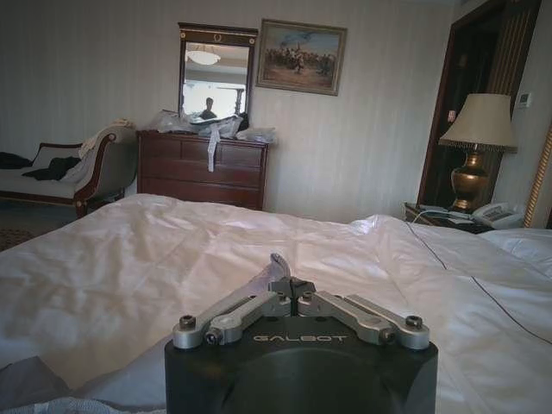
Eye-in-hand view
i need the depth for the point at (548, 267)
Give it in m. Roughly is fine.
1.2
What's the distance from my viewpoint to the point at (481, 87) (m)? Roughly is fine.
3.0
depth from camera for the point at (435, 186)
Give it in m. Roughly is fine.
3.3
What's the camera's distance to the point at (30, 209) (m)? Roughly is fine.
3.3
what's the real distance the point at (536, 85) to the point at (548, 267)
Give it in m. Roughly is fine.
1.4
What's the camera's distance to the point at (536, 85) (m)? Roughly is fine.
2.0
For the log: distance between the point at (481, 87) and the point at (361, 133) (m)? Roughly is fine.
1.1
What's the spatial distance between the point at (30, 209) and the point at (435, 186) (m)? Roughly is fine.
4.0
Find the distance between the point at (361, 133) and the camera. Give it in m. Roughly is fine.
3.4
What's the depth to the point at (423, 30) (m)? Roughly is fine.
3.2
